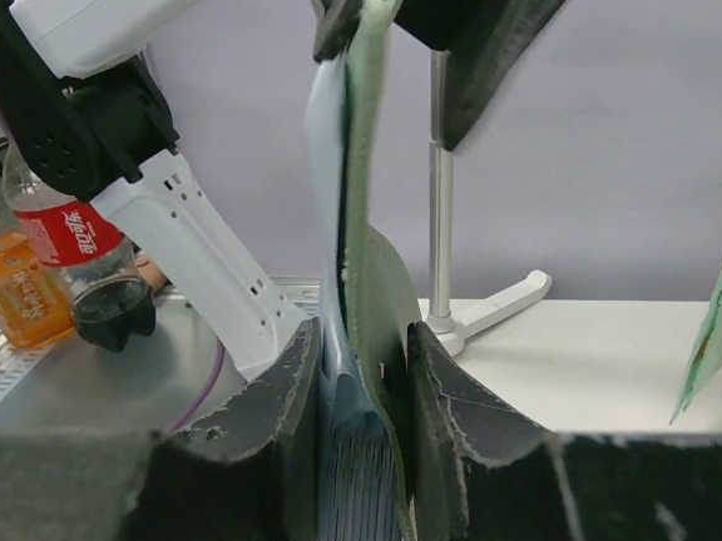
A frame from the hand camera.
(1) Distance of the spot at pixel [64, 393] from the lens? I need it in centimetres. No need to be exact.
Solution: 68 centimetres.
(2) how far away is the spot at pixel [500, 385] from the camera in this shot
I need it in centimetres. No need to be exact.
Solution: The camera is 60 centimetres from the spot at pixel [500, 385].
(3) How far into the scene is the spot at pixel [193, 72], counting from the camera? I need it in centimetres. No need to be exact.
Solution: Around 69 centimetres.
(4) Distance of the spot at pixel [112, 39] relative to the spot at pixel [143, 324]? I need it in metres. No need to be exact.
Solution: Close to 0.49 metres.
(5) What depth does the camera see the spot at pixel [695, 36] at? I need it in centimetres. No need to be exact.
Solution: Its depth is about 54 centimetres.
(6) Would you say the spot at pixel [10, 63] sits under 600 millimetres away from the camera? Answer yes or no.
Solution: yes
